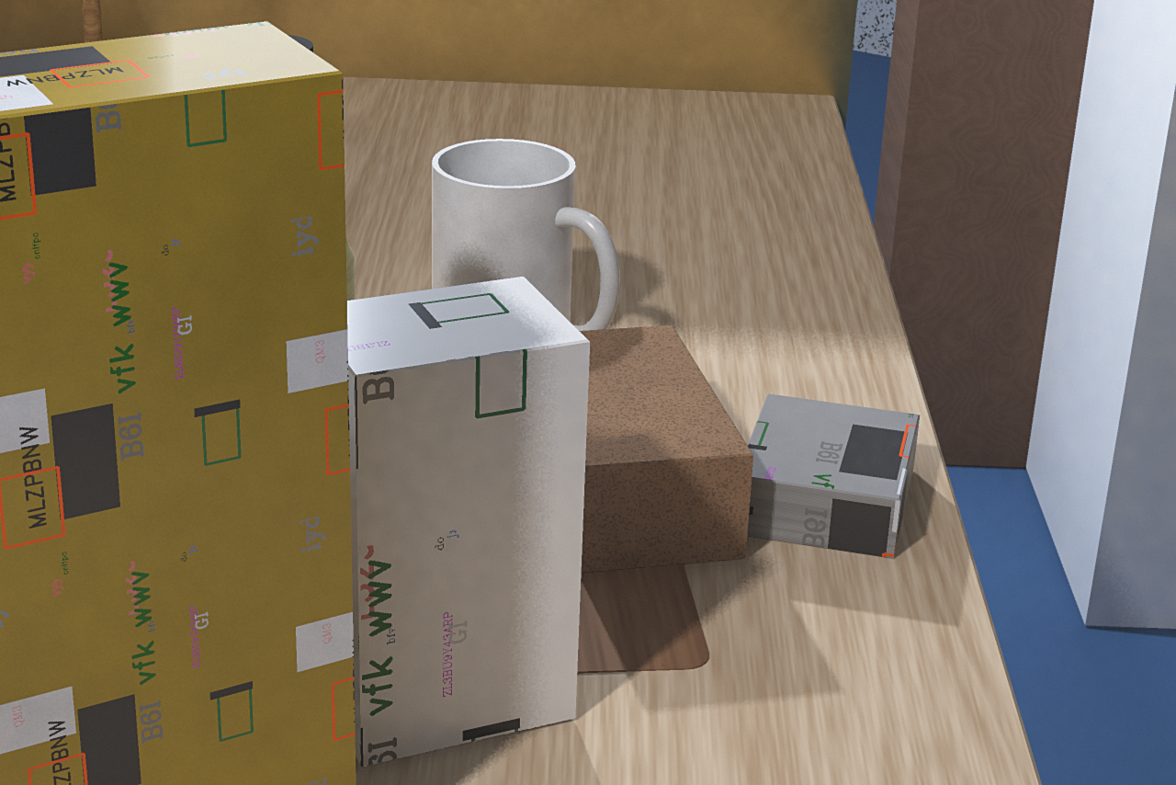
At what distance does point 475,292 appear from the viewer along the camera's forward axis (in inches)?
30.56

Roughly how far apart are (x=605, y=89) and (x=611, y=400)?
63.8cm

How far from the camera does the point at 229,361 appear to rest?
62.2cm

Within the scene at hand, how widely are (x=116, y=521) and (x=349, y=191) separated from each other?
2.389 ft

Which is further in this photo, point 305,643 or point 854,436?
point 854,436

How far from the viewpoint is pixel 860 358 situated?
1131mm

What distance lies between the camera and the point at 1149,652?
7.256 ft

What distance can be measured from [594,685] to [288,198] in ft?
0.994

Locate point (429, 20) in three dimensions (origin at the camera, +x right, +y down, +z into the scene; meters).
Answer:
(-0.118, -0.277, 1.529)

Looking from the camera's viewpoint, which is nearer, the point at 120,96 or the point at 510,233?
the point at 120,96

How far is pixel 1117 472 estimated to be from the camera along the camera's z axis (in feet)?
7.099

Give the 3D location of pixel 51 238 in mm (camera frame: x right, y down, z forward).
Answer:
(-151, -43, 578)

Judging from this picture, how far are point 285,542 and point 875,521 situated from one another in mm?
354

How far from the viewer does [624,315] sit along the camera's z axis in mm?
1171

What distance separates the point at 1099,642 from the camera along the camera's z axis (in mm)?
2225

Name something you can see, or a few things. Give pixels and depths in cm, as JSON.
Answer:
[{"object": "box", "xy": [659, 458], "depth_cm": 90.0}]

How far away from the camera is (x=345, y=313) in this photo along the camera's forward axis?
25.06 inches

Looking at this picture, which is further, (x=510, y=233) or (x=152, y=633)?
(x=510, y=233)
